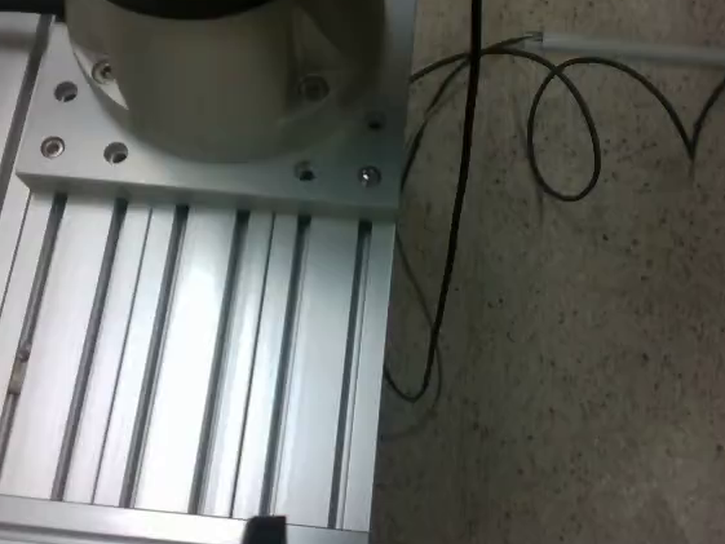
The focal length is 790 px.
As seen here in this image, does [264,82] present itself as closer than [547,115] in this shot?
Yes

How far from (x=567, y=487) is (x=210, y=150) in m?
0.925

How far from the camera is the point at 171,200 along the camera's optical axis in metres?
0.382

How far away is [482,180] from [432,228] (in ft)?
0.391

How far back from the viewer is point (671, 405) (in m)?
1.176

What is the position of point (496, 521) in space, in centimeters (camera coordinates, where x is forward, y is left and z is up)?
(111.8, -18.7, -34.8)

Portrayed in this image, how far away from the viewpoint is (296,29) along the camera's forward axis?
0.316 m

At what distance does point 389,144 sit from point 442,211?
35.07 inches

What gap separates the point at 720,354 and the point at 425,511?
19.69 inches

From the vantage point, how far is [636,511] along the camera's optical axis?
1.129m

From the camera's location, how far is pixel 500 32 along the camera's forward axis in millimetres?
1387

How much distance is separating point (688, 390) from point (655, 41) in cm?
60.7

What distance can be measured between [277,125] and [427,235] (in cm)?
90.5

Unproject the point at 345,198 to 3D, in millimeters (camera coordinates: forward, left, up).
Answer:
(369, 8, 35)

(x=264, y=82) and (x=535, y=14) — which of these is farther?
(x=535, y=14)

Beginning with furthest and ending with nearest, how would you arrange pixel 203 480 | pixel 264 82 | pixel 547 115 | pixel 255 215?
pixel 547 115 > pixel 255 215 > pixel 203 480 > pixel 264 82

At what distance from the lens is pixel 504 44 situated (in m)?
1.367

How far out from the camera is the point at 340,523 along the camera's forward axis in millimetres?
343

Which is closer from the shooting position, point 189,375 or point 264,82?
point 264,82

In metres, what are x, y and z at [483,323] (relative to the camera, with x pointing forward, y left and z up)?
(1.204, -0.185, -0.079)

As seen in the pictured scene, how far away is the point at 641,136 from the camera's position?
1315mm

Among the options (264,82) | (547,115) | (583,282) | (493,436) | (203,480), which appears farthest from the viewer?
(547,115)

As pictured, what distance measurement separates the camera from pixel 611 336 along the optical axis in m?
1.204
